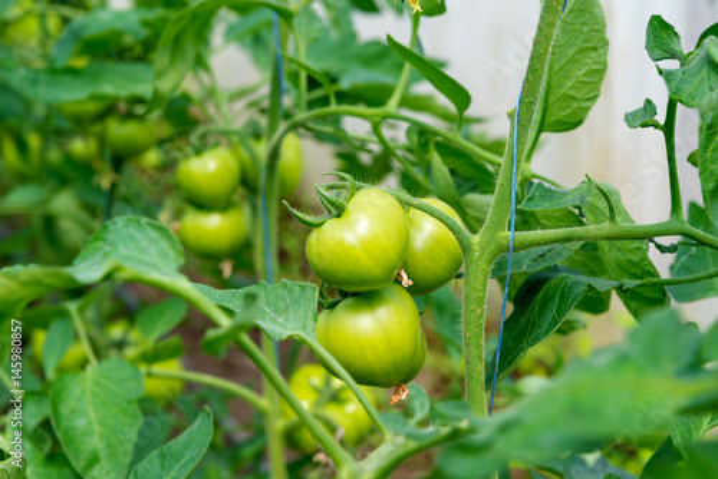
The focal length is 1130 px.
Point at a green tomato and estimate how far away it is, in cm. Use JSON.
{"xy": [361, 243], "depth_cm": 64.4}
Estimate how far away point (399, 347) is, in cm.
67.1
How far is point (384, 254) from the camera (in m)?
0.648
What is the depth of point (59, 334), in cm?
96.6
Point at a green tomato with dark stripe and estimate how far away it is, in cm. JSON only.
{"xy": [375, 336], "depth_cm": 66.2}
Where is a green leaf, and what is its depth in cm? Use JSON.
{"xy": [540, 313], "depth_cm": 69.4}
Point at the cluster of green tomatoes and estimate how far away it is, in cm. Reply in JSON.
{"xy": [375, 283], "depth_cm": 65.8}
